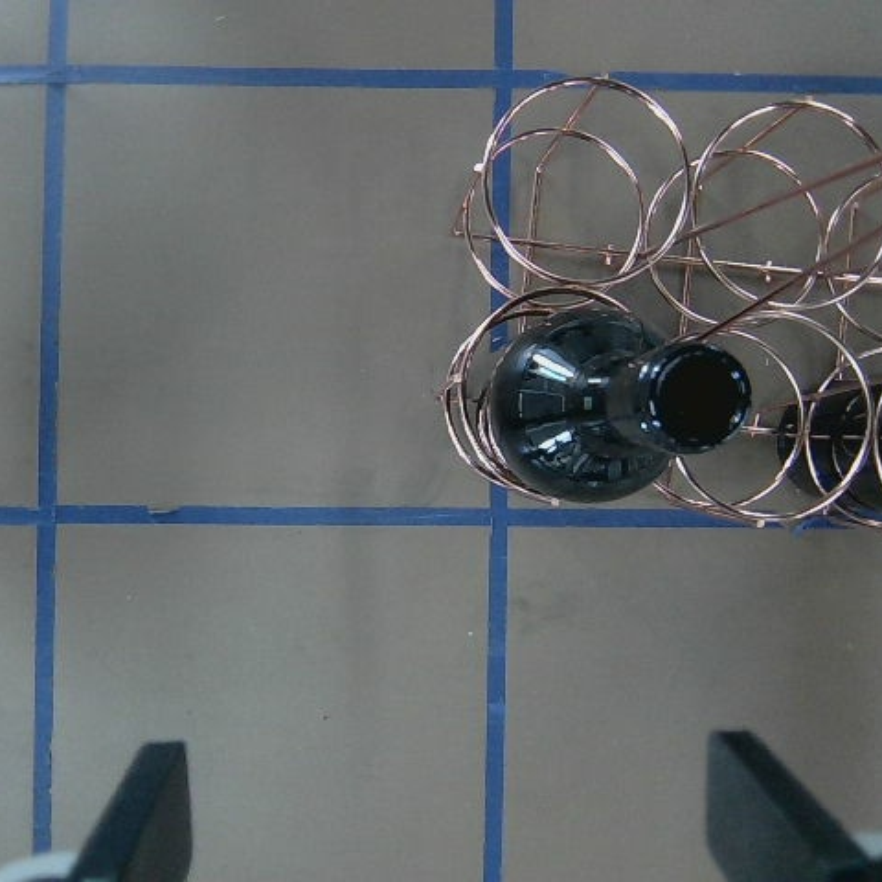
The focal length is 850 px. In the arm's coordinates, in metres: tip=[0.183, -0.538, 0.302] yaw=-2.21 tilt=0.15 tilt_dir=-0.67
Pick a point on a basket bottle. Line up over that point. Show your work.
Basket bottle: at (596, 414)
Spot straight below the gripper: (401, 580)
Error right in the picture: about 0.056 m
Error up in the picture: about 0.073 m
Picture right, in the arm's axes = (cos(yaw), sin(yaw)) = (cos(-2.21), sin(-2.21)) = (-0.597, -0.803)
Picture up, in the arm's axes = (-sin(yaw), cos(yaw)) = (0.803, -0.597)
Move = error right * picture right + error up * picture up = 0.056 * (-0.597, -0.803) + 0.073 * (0.803, -0.597) = (0.025, -0.089) m
Goal = tip + move = (0.183, -0.538) + (0.025, -0.089) = (0.208, -0.627) m
Length of the move = sqrt(0.025^2 + (-0.089)^2) = 0.092 m
Lined up before the move (within 0.02 m)? 0.092 >= 0.02, so no
